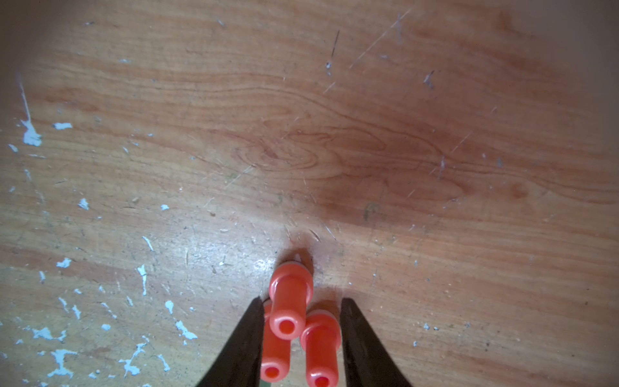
**Question:** How far sideways must you move the gripper to be aligned with the orange-red plastic knob-handled stamp @ (291, 289)?
**Answer:** 0.7 centimetres left

**Question:** How far forward, along the gripper's axis, is the orange-red plastic knob-handled stamp @ (291, 289) from the tips of the jaws?
**Answer:** 1.9 centimetres

